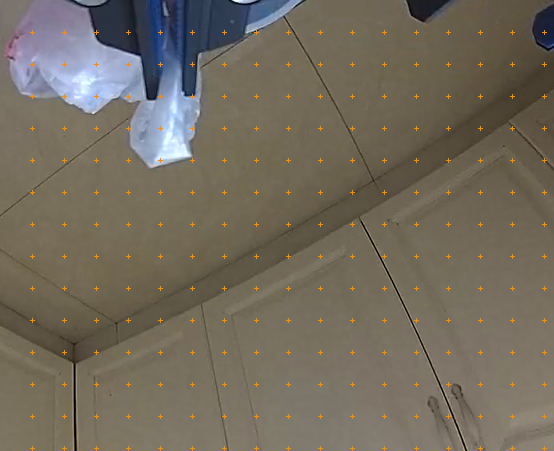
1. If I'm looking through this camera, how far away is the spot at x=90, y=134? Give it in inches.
30.6 inches
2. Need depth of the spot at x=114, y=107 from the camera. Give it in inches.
29.7 inches
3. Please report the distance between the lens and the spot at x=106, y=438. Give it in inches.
38.4 inches
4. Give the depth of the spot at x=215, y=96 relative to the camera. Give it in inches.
31.7 inches
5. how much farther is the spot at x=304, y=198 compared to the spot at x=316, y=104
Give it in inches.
6.7 inches
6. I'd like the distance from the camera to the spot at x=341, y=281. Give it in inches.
37.9 inches
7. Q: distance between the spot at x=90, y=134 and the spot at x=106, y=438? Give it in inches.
28.3 inches
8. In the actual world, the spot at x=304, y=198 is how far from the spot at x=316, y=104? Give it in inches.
9.6 inches
